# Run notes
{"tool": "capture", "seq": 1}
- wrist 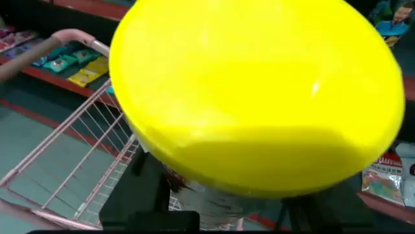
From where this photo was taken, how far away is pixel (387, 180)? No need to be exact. About 0.70 m.
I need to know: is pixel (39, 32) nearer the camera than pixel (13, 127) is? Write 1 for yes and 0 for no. 1
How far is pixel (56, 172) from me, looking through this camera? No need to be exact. About 1.25 m.
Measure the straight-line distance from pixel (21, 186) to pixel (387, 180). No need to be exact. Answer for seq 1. About 1.73 m.
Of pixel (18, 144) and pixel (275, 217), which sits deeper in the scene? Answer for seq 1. Pixel (18, 144).
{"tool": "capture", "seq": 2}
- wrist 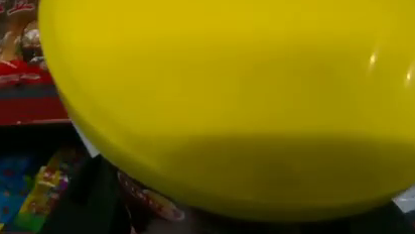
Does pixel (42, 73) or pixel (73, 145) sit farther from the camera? Pixel (73, 145).
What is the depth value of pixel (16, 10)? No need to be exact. About 0.51 m.
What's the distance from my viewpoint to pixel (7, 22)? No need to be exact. About 0.51 m.
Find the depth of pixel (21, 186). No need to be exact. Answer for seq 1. About 1.20 m.
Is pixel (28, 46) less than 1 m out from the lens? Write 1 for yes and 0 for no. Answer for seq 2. 1
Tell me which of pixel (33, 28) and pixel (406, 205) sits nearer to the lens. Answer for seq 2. Pixel (33, 28).
